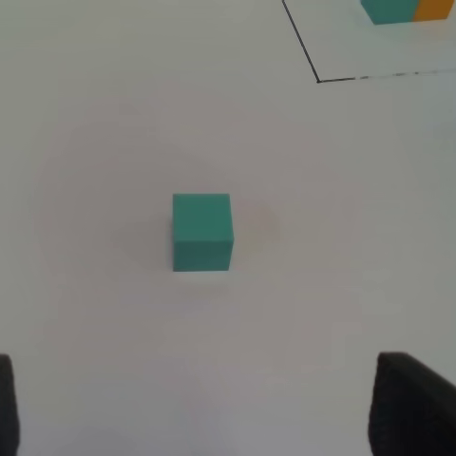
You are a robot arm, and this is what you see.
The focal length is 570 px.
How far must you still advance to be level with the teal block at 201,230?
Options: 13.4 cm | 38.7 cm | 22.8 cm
22.8 cm
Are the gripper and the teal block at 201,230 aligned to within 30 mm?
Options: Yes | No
No
